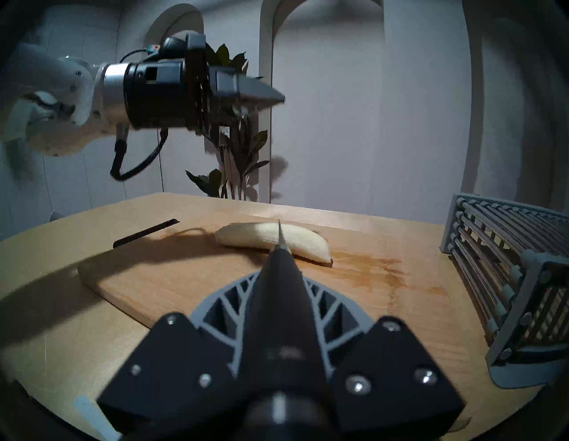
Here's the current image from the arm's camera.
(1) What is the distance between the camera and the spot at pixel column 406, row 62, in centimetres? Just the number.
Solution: 104
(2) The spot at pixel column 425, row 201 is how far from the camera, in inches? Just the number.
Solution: 48
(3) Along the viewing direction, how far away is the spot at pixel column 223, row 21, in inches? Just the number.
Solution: 53
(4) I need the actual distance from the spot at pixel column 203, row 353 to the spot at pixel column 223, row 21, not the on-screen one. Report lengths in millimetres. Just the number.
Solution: 2024
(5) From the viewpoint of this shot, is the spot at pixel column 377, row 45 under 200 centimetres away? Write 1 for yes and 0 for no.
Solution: 1
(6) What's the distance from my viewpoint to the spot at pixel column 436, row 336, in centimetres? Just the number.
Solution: 13
